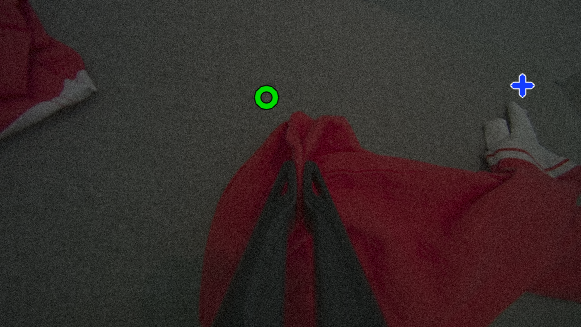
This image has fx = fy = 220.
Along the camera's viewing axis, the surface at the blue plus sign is 330 mm out.
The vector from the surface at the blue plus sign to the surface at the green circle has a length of 418 mm.
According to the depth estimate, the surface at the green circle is 167 mm from the camera.
